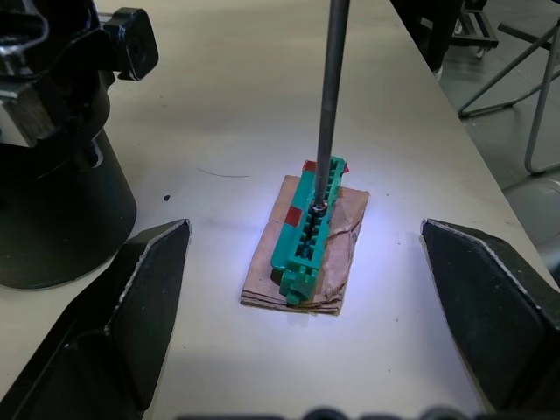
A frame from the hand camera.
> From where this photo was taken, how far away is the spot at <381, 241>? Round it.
11 centimeters
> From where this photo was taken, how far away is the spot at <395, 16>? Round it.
24 centimeters
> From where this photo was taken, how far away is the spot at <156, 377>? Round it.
8 centimeters
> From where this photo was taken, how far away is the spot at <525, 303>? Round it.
6 centimeters
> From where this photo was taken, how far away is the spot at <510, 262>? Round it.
7 centimeters
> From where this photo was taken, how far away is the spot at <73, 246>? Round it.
9 centimeters
